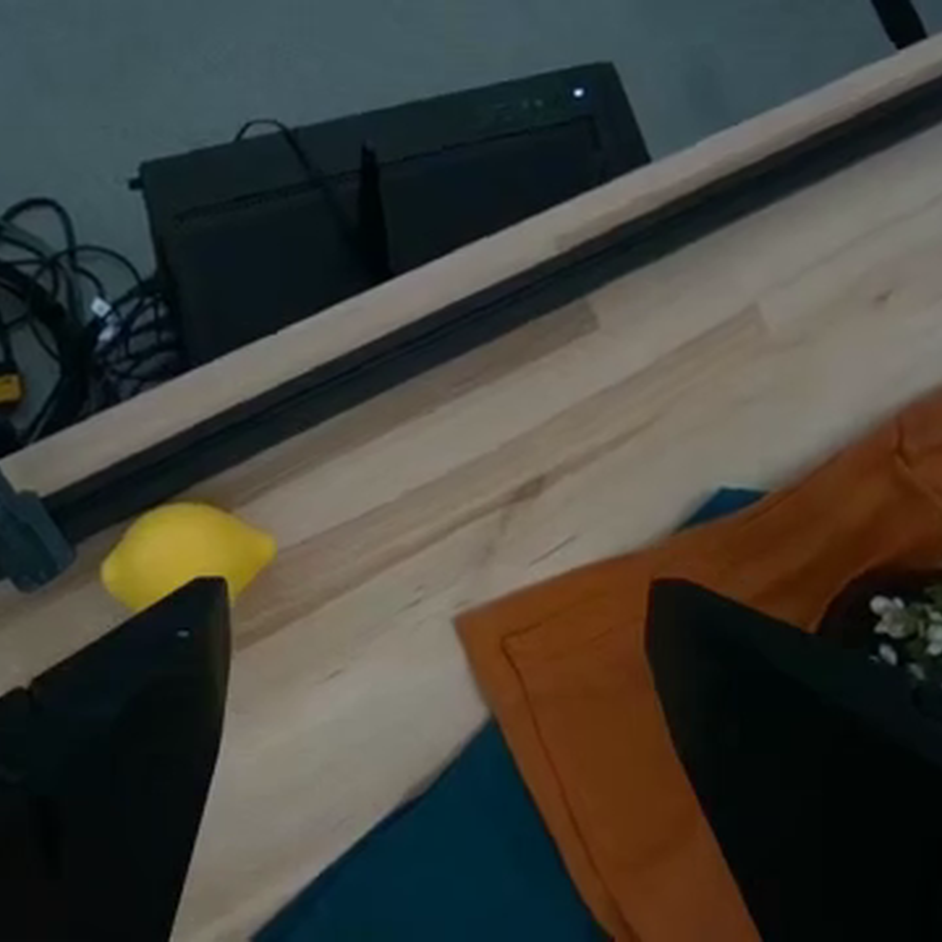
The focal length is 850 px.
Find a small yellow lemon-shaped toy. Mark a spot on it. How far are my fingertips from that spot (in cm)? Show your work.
Where the fingertips would meet: pixel (445, 628), depth ~ 11.0 cm
Small yellow lemon-shaped toy: pixel (189, 540), depth ~ 30.3 cm
Forward = object depth - fingertip depth = 30.3 - 11.0 = 19.3 cm
Right of the fingertips ~ -7.3 cm
Down from the fingertips ~ 0.3 cm
Distance = sqrt(forward**2 + right**2 + down**2) = sqrt(19.3**2 + (-7.3)**2 + 0.3**2) = 20.6 cm
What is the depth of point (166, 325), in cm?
100.0
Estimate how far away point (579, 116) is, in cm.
77.2
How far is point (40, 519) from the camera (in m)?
0.30
